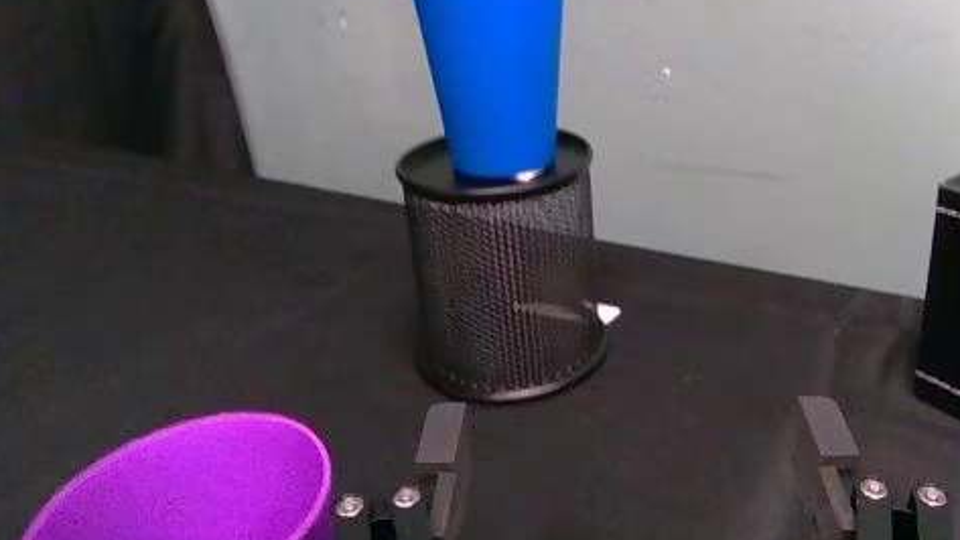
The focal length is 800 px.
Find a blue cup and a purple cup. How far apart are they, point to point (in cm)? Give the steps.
Blue cup: at (496, 70), depth ≈ 30.4 cm
Purple cup: at (179, 536), depth ≈ 20.0 cm
Difference across the image ≈ 14.8 cm
Depth difference = 30.4 - 20.0 = 10.4 cm
Total distance = sqrt(difference across the image^2 + depth difference^2) = sqrt(14.8^2 + 10.4^2) = 18.1 cm
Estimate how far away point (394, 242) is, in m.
0.507
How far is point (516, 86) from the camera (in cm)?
30.9
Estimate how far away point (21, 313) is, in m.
0.442
